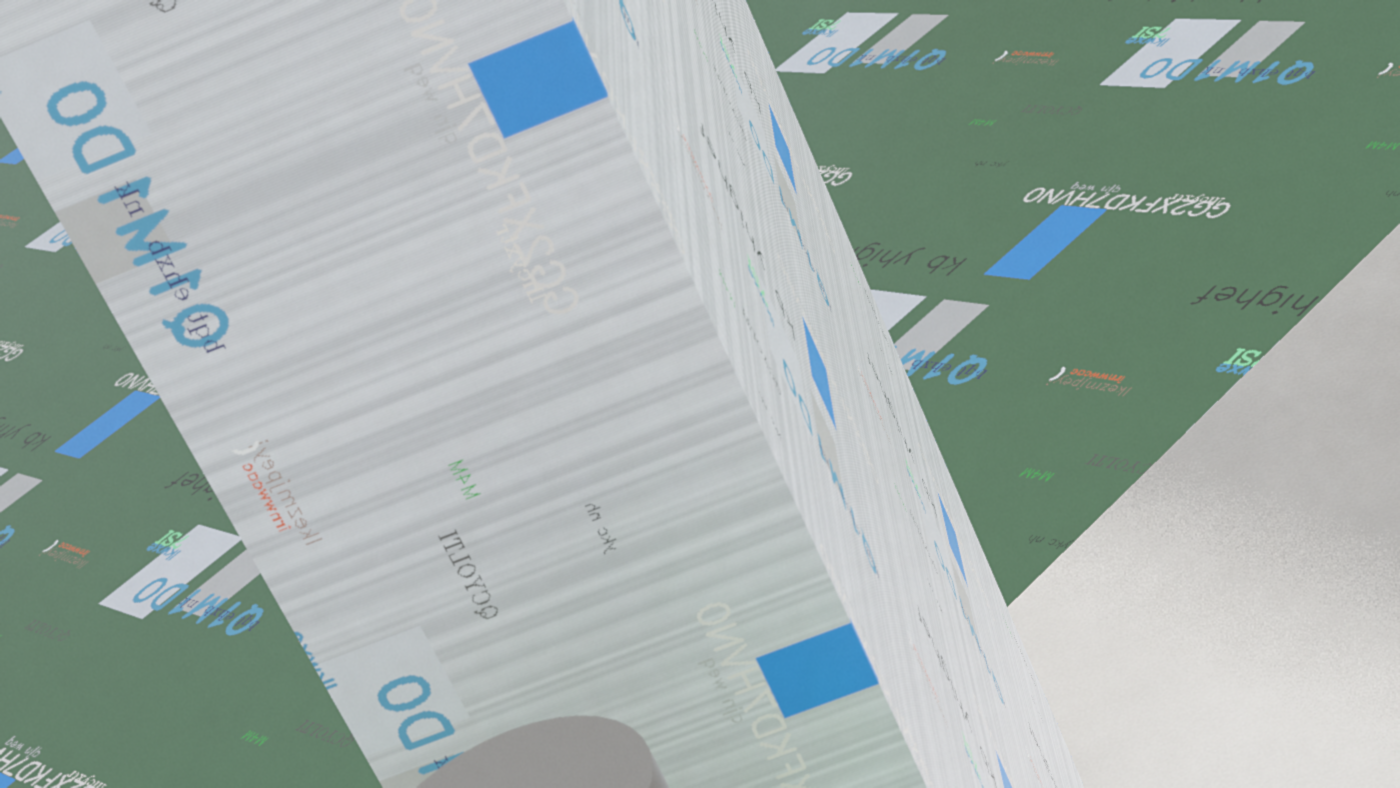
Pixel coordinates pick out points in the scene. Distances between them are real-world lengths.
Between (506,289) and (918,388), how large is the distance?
1.720 metres

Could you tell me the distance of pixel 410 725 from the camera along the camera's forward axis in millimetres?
327

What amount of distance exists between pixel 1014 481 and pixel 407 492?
1566 mm

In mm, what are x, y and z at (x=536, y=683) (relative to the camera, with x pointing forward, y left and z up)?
(325, 18, -32)

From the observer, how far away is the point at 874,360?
470mm

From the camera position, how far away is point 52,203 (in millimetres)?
296

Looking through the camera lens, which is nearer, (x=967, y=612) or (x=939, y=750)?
(x=939, y=750)

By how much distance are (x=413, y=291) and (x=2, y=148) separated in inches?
124.33

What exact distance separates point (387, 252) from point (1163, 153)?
1.913 metres

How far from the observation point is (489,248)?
0.300m

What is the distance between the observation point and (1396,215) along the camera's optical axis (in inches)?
76.92

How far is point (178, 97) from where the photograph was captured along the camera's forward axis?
0.956 ft

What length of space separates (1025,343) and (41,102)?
1.741 metres

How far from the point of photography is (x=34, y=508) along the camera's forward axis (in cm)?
244.5

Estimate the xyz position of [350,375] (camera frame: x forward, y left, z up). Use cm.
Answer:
(30.7, 3.7, 0.2)

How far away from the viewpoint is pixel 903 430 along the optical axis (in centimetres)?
47.4

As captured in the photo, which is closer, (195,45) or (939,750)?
(195,45)

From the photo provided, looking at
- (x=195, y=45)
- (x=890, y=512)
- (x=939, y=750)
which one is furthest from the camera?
(x=890, y=512)

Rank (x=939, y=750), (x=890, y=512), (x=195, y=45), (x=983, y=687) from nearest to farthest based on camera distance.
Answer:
(x=195, y=45) < (x=939, y=750) < (x=890, y=512) < (x=983, y=687)

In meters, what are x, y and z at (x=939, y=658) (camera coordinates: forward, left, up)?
(0.398, -0.032, -0.036)

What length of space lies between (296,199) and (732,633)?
0.069 meters

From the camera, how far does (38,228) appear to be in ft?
10.038

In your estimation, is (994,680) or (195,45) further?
(994,680)
